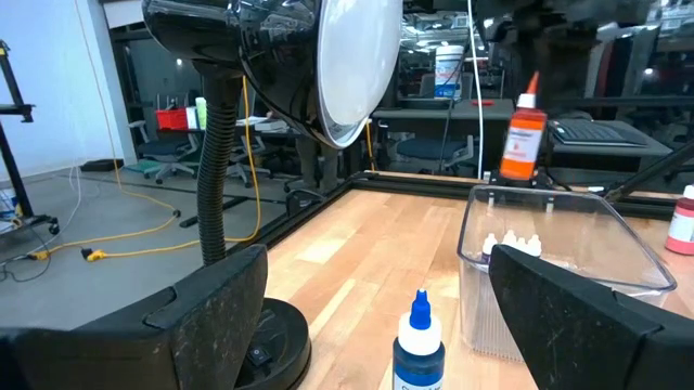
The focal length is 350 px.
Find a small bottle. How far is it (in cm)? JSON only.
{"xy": [418, 346], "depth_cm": 21.5}
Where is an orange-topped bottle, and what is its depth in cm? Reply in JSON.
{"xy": [528, 119], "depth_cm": 40.4}
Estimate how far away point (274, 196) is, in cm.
239.1
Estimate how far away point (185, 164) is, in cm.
268.7
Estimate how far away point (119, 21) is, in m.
3.196
